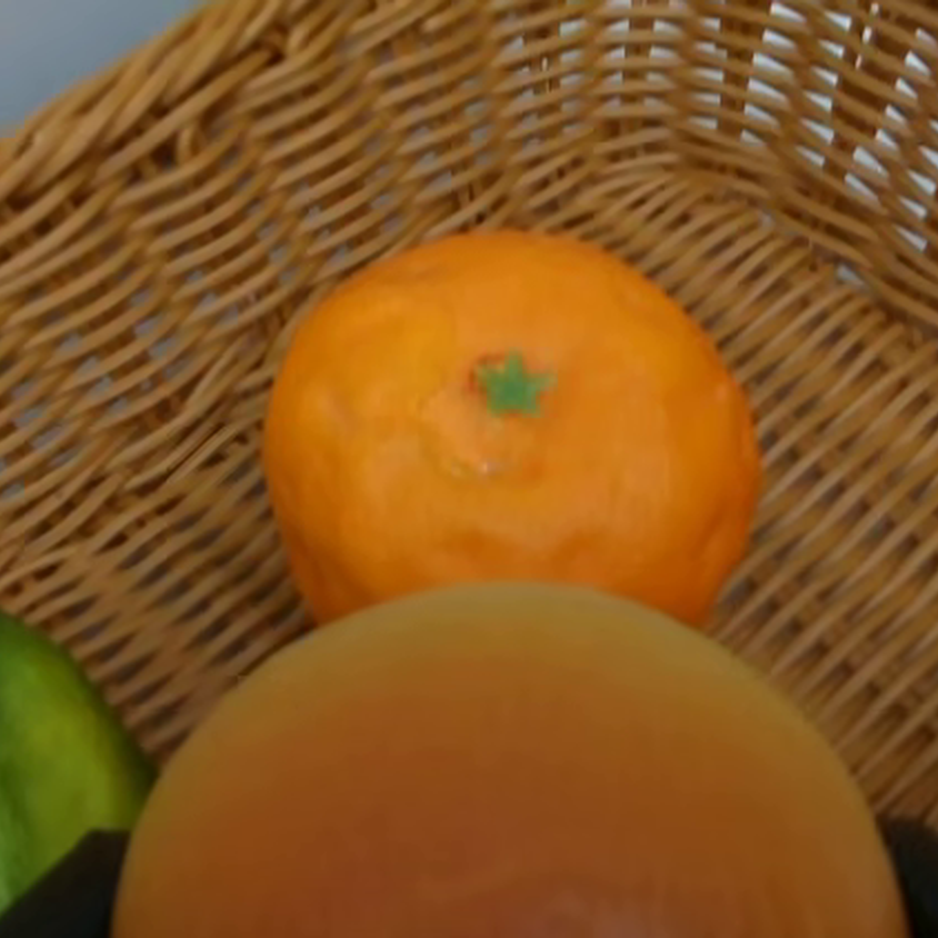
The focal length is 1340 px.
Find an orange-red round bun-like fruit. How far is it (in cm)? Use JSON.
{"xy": [499, 823], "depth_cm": 8.6}
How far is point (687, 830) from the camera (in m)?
0.087
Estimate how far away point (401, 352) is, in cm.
21.7
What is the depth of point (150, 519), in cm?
26.7
